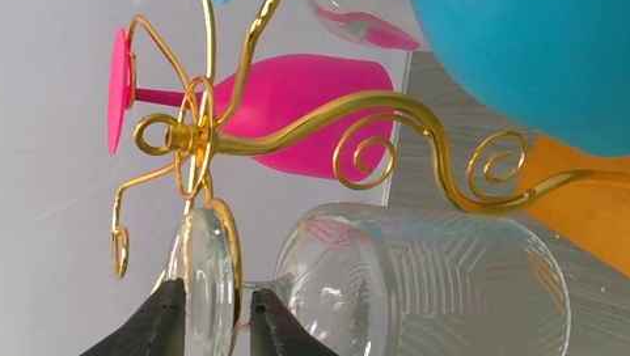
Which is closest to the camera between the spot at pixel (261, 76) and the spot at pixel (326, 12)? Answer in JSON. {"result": "spot at pixel (326, 12)"}
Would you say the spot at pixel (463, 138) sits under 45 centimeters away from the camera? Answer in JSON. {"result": false}
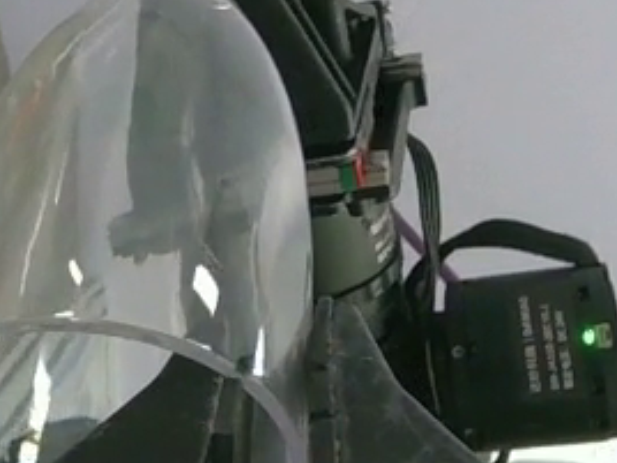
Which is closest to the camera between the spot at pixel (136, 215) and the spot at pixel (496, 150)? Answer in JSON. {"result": "spot at pixel (136, 215)"}
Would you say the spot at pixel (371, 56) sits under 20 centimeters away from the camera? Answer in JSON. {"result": false}
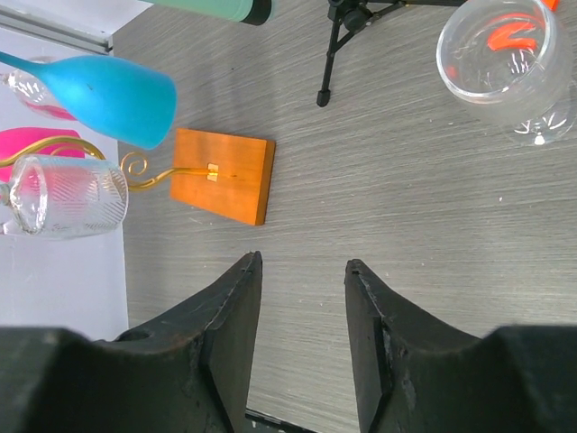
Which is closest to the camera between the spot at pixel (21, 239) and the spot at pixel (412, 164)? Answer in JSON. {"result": "spot at pixel (412, 164)"}
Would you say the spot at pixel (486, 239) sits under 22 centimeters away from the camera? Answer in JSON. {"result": false}
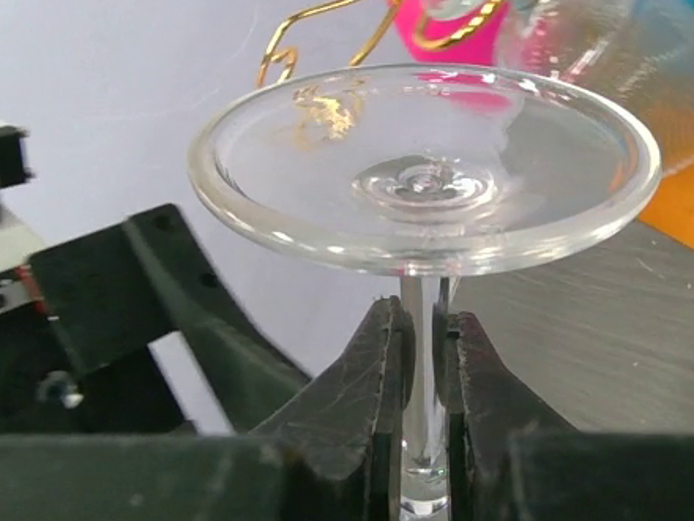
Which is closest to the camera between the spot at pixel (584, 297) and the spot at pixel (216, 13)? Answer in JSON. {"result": "spot at pixel (584, 297)"}
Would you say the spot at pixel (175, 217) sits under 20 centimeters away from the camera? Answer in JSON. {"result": false}
